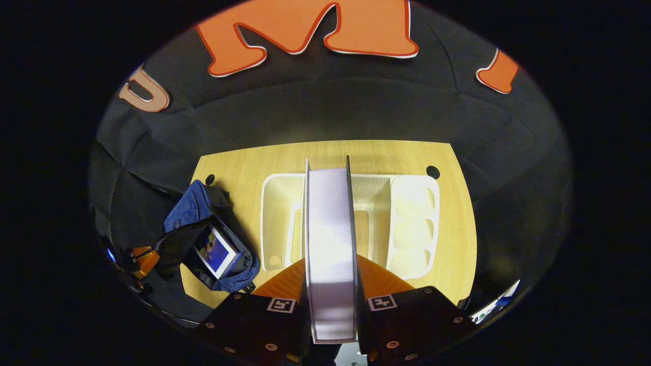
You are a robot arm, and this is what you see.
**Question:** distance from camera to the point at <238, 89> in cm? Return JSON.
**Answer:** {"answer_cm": 25.4}

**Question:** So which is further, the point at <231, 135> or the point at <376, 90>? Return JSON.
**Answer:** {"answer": "point at <231, 135>"}

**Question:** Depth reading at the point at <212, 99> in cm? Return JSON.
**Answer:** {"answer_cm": 26.8}

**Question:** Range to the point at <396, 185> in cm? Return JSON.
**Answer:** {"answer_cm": 27.4}

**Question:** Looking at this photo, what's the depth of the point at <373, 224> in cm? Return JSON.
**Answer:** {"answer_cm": 41.0}

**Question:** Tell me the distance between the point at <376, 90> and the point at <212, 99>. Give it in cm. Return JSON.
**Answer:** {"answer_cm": 38.5}

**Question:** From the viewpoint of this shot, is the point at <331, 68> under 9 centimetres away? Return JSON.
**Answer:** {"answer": false}

